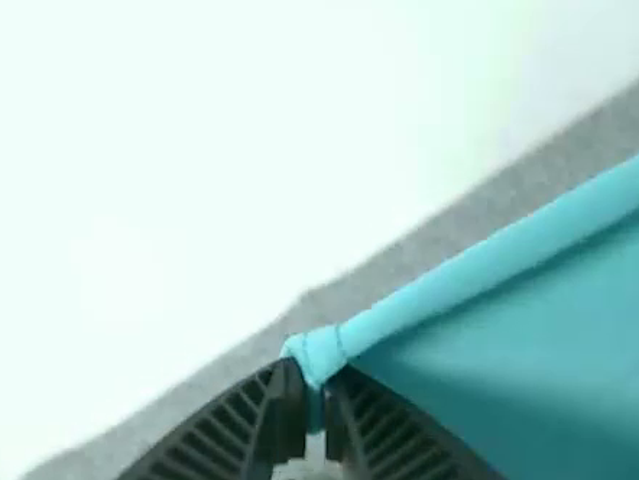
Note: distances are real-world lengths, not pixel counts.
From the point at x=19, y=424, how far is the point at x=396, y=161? The distance is about 41.8 cm.
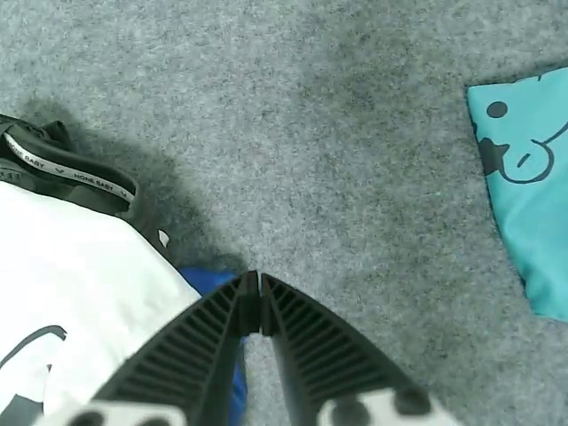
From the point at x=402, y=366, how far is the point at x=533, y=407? The distance is about 8.9 cm.
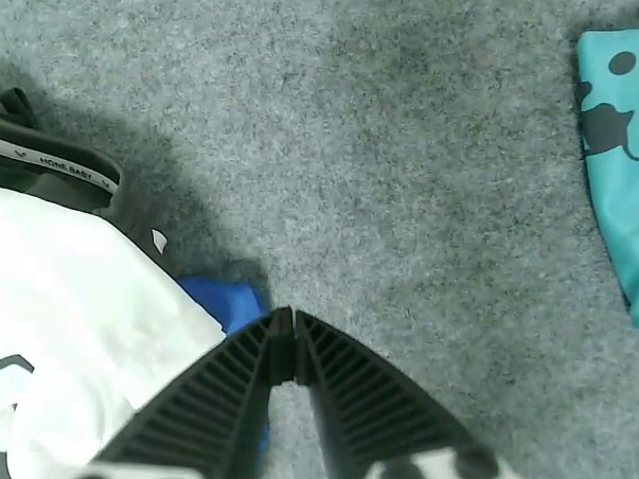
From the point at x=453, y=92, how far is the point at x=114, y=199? The distance is about 16.9 cm.
